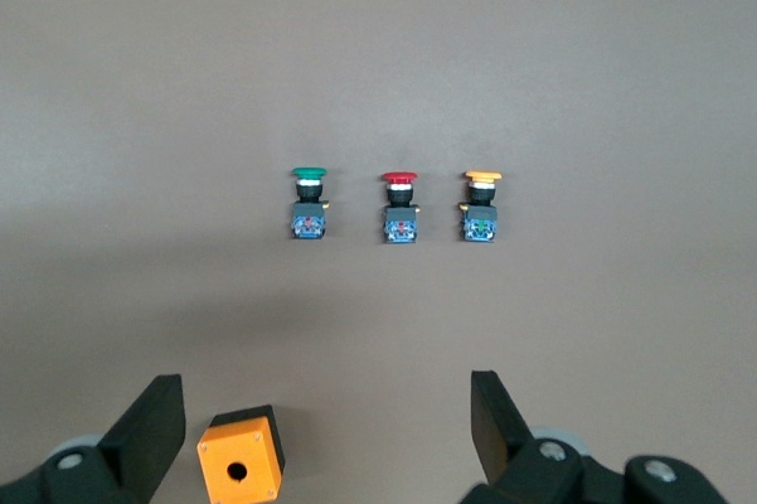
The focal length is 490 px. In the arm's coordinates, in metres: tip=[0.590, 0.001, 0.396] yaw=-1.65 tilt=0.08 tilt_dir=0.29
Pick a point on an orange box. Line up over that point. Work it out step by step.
Orange box: at (239, 452)
Going straight down, the gripper lands at: (356, 240)
Error right in the image ≈ -0.124 m
Error up in the image ≈ -0.220 m
Image right, in the arm's axes = (cos(yaw), sin(yaw)) = (cos(-1.65), sin(-1.65)) = (-0.079, -0.997)
Image up, in the arm's axes = (-sin(yaw), cos(yaw)) = (0.997, -0.079)
Move = error right × image right + error up × image up = -0.124 × (-0.079, -0.997) + (-0.220) × (0.997, -0.079) = (-0.210, 0.141) m
New position = tip + move = (0.590, 0.001) + (-0.210, 0.141) = (0.380, 0.142) m
Distance to move = √((-0.210)² + 0.141²) = 0.253 m
Lined up to begin with (within 0.02 m)? 0.253 ≥ 0.02, so no
